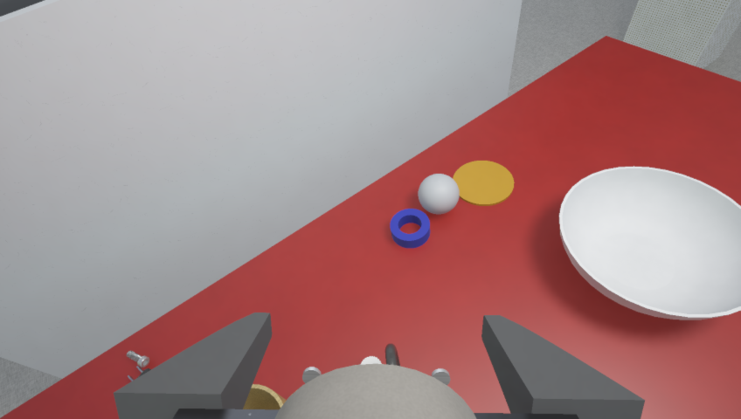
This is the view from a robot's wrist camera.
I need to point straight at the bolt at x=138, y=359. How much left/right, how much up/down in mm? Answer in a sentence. It needs 291 mm left and 212 mm down.
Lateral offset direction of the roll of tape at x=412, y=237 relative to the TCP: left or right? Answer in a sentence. I'd say right.
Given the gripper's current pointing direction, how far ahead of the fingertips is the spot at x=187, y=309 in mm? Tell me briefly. Close to 307 mm.
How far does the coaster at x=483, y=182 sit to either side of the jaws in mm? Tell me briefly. 158 mm right or so.
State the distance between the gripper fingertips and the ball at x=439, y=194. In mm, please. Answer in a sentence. It measures 360 mm.
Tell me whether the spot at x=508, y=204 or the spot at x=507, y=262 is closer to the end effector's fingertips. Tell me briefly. Should be the spot at x=507, y=262.
